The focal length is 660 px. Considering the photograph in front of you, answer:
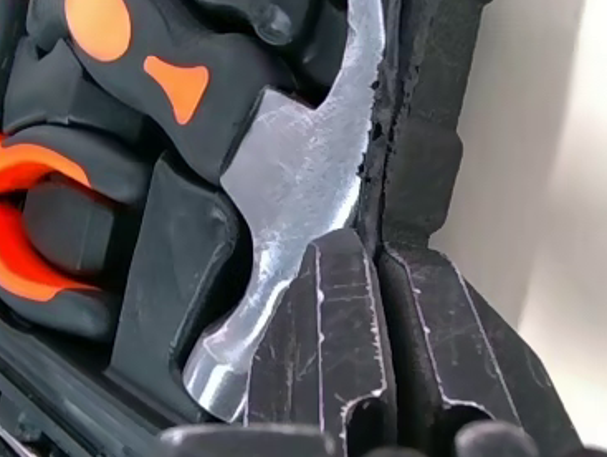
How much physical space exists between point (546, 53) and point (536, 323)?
0.052 meters

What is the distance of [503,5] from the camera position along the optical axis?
13.4cm

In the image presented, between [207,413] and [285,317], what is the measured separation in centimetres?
6.3

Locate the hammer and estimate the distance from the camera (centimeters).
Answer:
(295,217), 12.8 centimeters

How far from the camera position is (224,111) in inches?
5.74

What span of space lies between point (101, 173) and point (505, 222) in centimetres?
10.5

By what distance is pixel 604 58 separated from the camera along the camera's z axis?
0.120 metres

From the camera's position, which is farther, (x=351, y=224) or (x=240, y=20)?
(x=240, y=20)

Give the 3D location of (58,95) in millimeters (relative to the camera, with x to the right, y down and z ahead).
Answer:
(-72, -39, 193)

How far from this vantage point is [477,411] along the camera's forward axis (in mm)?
61

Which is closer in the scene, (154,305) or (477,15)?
(477,15)

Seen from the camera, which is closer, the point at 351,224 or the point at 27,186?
the point at 351,224

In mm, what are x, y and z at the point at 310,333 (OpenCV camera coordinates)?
(1, 11, 69)

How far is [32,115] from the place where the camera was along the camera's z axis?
0.664ft

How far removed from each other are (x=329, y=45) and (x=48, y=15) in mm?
113

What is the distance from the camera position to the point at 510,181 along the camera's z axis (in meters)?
0.129

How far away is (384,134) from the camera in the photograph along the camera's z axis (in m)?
0.116

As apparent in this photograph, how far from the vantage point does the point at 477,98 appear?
13.5 cm
